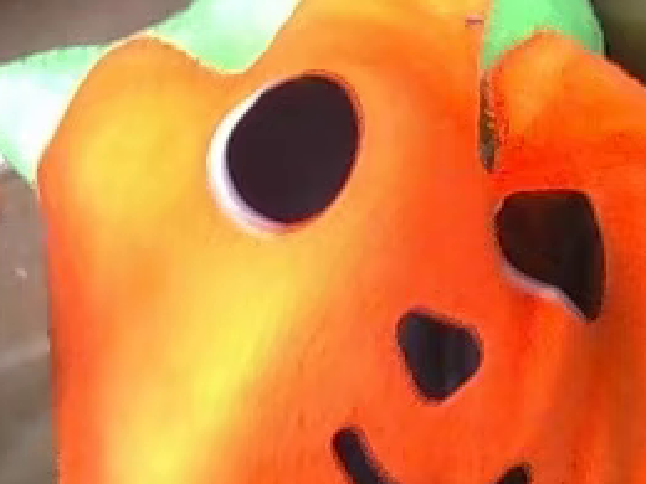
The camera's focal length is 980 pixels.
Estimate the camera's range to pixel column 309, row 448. approx. 9.9 cm
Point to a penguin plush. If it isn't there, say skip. skip
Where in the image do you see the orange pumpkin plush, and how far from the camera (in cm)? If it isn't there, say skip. column 368, row 353, 10.1 cm
